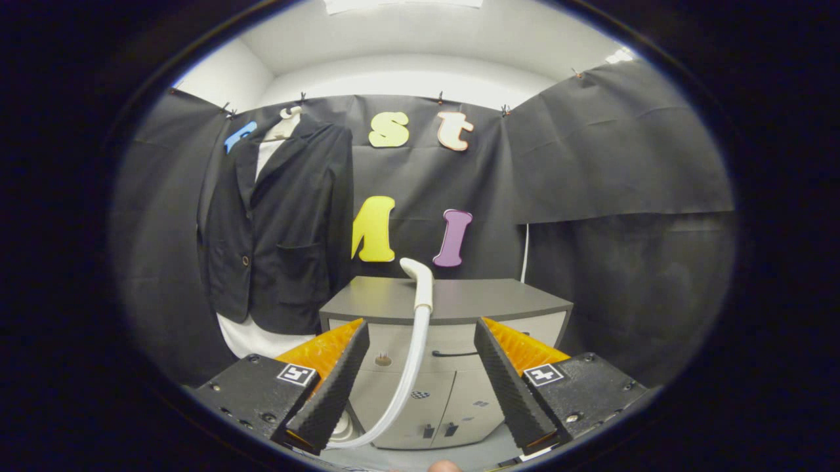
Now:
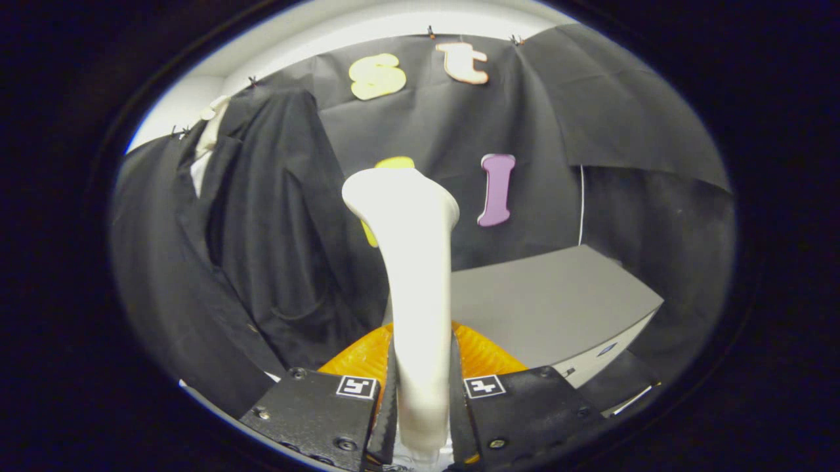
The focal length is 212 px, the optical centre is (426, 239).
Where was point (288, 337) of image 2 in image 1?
[270, 267]
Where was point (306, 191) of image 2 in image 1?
[336, 184]
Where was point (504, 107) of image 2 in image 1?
[475, 173]
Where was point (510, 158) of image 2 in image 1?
[468, 215]
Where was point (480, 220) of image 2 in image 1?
[435, 260]
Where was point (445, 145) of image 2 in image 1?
[421, 195]
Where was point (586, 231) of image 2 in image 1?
[526, 281]
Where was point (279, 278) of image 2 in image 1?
[293, 223]
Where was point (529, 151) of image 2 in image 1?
[486, 211]
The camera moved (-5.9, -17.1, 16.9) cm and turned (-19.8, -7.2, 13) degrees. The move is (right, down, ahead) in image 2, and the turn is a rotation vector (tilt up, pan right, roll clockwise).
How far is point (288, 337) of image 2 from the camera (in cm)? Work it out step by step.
Same point in image 1: (270, 267)
Lens distortion: too large to triangulate
Estimated depth ≈ 24.0 cm
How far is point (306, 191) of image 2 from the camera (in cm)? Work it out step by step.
Same point in image 1: (336, 184)
Lens distortion: too large to triangulate
Estimated depth ≈ 21.8 cm
